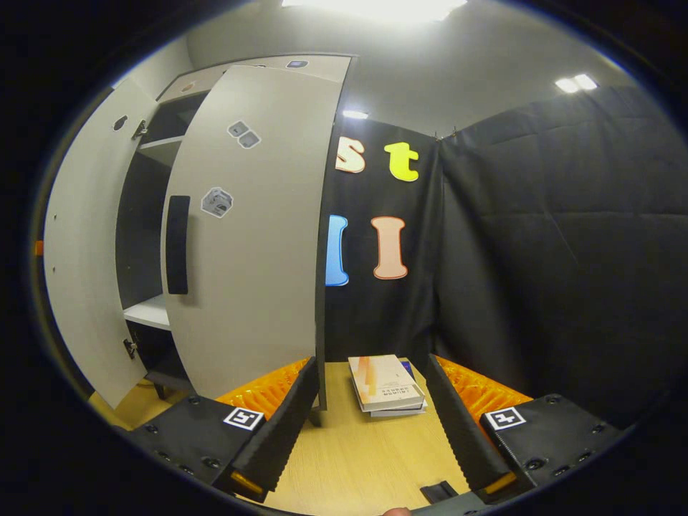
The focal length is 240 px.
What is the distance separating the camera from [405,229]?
1059 mm

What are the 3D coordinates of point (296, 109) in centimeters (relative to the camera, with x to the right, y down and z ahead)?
(-9.8, -30.9, 32.8)

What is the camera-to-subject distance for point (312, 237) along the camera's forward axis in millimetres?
359

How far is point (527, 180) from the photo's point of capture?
59.4cm

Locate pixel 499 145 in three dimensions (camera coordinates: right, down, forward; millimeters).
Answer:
(662, -575, 711)

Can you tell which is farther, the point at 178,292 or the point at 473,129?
the point at 473,129

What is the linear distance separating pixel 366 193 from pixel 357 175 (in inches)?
4.39

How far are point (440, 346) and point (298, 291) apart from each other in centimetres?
90.1

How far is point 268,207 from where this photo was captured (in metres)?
0.338

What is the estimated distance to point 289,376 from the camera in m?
0.120

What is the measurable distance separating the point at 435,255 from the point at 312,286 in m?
0.871

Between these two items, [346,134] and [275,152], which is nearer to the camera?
[275,152]

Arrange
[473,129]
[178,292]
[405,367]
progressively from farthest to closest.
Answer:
[473,129] → [405,367] → [178,292]

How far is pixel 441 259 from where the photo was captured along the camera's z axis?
103.1 centimetres

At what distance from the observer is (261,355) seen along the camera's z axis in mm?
357

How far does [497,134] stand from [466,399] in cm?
114.8

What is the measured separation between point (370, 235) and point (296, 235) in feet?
2.213

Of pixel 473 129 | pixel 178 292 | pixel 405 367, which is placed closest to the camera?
pixel 178 292

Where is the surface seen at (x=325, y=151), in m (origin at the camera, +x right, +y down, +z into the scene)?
(-0.036, -0.206, 0.349)

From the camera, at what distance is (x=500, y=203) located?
0.725m

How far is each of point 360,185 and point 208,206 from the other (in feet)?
2.661

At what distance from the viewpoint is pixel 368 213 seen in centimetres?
100.5

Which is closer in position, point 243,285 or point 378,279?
point 243,285
